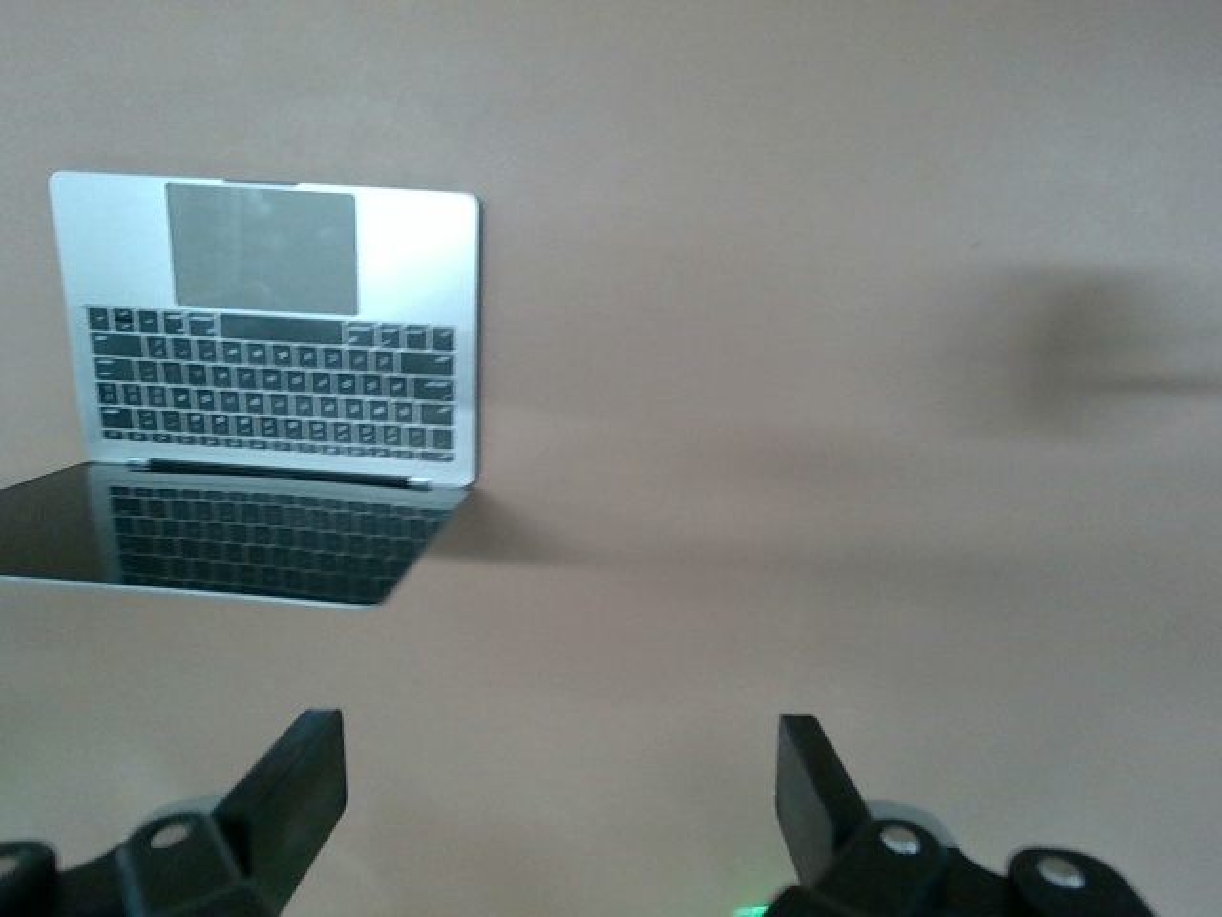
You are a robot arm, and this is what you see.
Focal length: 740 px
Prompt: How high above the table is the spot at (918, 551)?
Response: Approximately 0.000 m

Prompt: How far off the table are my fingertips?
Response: Approximately 0.400 m

